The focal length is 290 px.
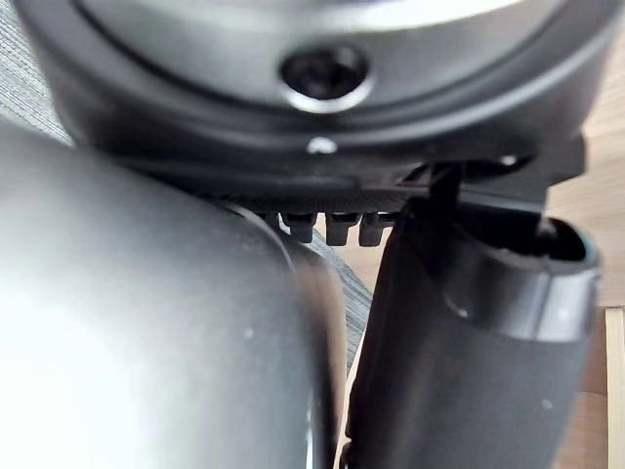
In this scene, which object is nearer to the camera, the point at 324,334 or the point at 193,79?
the point at 193,79

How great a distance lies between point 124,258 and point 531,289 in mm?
62

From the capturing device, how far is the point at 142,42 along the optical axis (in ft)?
0.140

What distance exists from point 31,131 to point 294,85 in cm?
4.4

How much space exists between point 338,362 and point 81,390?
5.4 cm

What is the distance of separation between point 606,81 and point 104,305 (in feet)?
1.136

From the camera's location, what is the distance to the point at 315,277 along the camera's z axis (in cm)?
8.3

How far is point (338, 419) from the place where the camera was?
2.75 inches

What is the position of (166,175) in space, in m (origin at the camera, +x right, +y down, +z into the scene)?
(-0.034, -0.017, 0.062)

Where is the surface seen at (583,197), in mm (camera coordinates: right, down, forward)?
(265, -57, 302)

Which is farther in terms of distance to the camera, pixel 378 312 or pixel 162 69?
pixel 378 312

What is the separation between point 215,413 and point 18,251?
0.116ft

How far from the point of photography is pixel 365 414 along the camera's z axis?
6.6 cm

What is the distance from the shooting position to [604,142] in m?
0.258

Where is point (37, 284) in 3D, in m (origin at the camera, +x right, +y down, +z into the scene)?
(-0.037, 0.004, 0.037)

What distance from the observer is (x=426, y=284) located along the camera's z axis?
0.053 m

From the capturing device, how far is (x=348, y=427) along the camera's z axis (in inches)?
2.81

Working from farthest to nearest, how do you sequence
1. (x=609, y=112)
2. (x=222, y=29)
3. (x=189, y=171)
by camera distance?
(x=609, y=112) → (x=189, y=171) → (x=222, y=29)

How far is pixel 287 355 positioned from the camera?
2.37 inches

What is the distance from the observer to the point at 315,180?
62 millimetres

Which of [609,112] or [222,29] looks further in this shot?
[609,112]

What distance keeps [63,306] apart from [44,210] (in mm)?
14

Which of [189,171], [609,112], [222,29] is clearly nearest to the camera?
[222,29]
